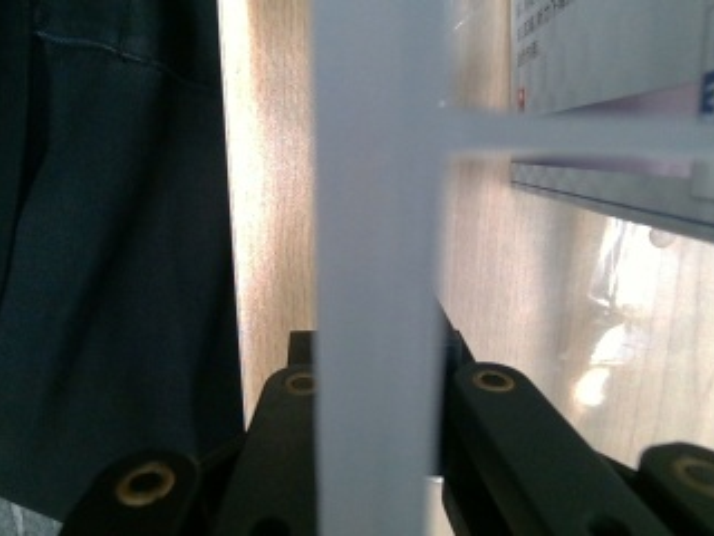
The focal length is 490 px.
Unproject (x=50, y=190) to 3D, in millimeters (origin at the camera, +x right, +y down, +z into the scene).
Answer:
(-116, -29, 176)

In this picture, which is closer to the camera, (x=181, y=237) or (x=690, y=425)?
(x=690, y=425)

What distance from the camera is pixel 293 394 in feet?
0.23

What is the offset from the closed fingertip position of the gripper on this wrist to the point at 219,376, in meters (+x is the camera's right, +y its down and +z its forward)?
(-0.061, 0.040, 0.092)

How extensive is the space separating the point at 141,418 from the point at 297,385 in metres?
0.16

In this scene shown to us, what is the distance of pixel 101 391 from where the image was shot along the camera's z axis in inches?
7.73

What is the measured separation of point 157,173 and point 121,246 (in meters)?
0.03

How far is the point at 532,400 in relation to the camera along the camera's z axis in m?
0.07

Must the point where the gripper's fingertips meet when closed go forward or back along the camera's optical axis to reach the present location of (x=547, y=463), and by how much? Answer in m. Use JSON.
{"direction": "back", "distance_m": 0.057}

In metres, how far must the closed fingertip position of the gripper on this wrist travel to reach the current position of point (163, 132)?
0.12

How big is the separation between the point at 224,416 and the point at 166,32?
15.6cm

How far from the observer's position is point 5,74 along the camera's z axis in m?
0.16

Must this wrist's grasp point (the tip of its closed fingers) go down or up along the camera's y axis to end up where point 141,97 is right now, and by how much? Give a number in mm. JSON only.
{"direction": "up", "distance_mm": 70}

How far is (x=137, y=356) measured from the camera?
0.20 meters

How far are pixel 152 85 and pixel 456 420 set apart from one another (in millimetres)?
165

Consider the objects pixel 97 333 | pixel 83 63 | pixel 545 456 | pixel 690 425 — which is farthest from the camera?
pixel 97 333

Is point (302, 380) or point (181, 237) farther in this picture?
point (181, 237)

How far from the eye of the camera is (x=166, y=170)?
18.5 cm

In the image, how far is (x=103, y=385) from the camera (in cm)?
19.6

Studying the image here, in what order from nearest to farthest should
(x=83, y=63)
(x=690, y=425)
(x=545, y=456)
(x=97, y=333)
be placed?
(x=545, y=456)
(x=690, y=425)
(x=83, y=63)
(x=97, y=333)

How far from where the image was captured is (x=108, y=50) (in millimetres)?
169

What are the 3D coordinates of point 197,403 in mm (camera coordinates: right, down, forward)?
(-69, 58, 205)

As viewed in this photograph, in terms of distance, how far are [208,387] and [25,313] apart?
7.8cm

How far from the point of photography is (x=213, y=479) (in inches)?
2.39

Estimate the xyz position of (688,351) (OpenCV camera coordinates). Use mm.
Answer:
(88, 22, 133)

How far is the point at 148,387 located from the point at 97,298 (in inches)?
1.70

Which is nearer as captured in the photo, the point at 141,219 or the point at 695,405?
the point at 695,405
